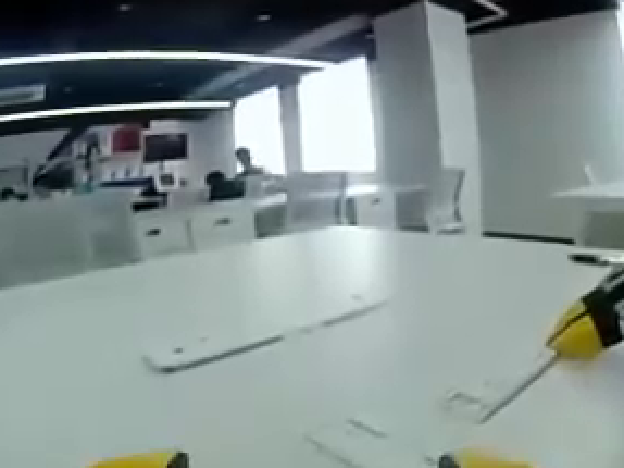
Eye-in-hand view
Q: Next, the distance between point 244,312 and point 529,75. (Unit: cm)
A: 536.1 cm
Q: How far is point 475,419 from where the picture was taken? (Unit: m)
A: 0.285 m
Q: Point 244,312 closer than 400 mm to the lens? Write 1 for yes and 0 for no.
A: 0
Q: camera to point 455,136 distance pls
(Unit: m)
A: 4.640 m
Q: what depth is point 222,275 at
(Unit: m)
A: 0.815 m
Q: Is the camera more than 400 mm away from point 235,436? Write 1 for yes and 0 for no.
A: 0
